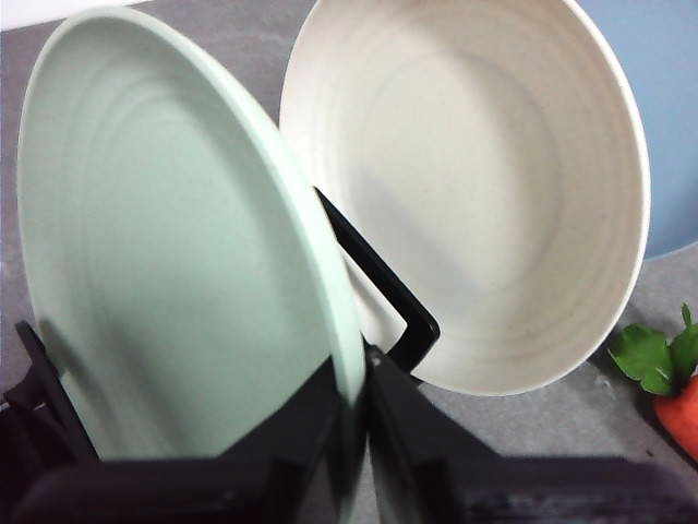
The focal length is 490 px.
### the surface at [317, 278] further from lens than the surface at [477, 313]
No

### is the camera less than 9 cm away from the surface at [596, 265]
No

### what is distance of the surface at [31, 481] to the camera
22.6 cm

### Which has the larger depth value, the surface at [144, 100] or the surface at [682, 237]?
The surface at [682, 237]

### Could you tell me how far apart the surface at [317, 278] and the surface at [477, 313] really are?
16.5 cm

### Where along the depth axis is the surface at [133, 112], counting from the camera?
16.1 cm

